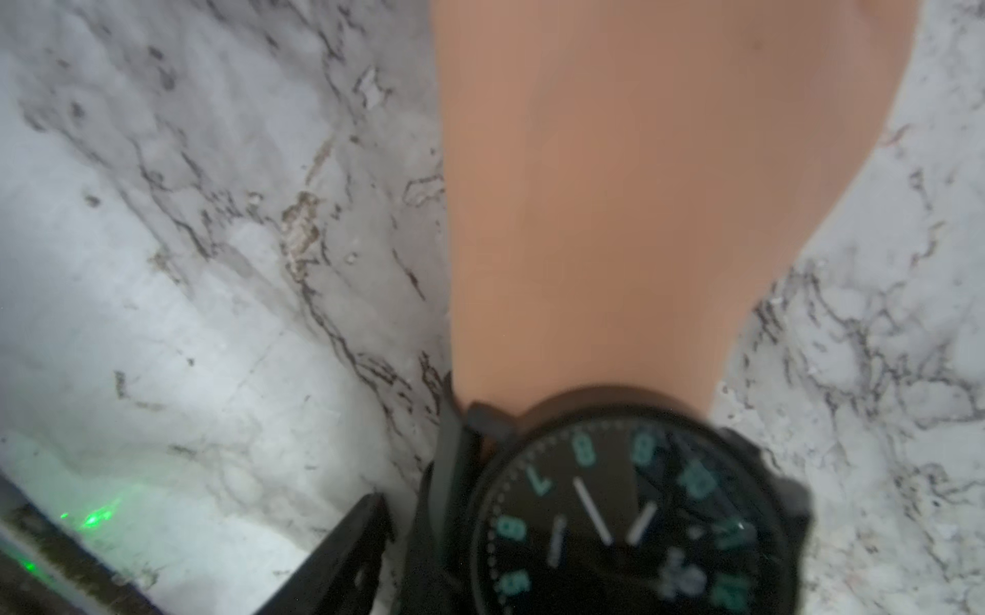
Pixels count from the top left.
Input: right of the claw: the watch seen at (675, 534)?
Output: yep
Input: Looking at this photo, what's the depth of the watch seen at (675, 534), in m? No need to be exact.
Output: 0.05 m
